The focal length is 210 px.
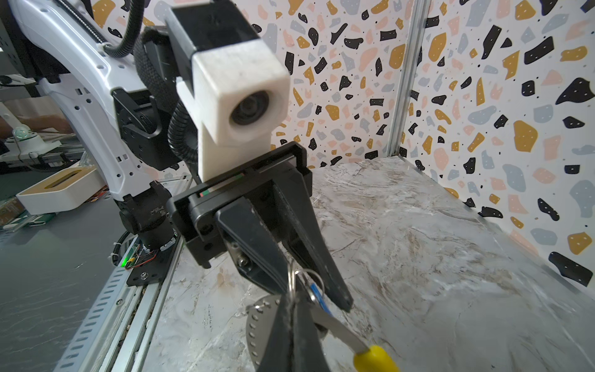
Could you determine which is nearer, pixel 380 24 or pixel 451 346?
pixel 451 346

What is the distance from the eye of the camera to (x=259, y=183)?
0.461ft

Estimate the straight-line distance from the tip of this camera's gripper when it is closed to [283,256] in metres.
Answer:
0.03

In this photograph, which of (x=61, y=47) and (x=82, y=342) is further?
(x=82, y=342)

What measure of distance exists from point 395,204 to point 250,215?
536mm

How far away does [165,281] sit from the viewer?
0.42 m

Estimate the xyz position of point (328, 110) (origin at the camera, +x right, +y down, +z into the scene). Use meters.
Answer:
(0.127, -0.245, 0.743)

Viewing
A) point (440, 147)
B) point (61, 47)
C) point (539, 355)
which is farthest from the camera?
point (440, 147)

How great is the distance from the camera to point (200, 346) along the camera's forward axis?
0.32 metres

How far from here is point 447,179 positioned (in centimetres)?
62.2

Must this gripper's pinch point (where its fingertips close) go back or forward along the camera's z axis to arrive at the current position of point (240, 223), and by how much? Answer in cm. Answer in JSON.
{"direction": "forward", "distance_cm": 2.7}

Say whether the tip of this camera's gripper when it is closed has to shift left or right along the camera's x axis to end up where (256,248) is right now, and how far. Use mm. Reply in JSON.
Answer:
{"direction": "left", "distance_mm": 19}

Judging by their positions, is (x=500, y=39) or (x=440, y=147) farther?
(x=440, y=147)

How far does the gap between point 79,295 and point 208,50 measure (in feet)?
1.85

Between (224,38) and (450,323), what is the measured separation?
0.45 metres

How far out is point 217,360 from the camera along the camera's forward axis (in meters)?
0.31

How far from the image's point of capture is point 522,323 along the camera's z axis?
322mm

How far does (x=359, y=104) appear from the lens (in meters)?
0.74

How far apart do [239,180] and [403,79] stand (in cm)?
77.0

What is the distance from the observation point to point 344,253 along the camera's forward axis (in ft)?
1.47

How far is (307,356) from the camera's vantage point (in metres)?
0.06

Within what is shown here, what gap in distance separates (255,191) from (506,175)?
607 millimetres

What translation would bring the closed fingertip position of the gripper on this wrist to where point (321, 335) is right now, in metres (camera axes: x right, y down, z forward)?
(0.015, 0.019, 0.008)

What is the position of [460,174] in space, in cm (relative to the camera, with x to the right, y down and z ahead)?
(46.6, -2.4, 57.9)

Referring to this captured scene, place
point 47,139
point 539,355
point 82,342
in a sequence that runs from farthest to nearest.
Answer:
point 47,139
point 82,342
point 539,355

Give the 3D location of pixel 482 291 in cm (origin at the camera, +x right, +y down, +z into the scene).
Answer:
(33.4, 17.6, 36.5)

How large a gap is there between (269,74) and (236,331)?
37.6 centimetres
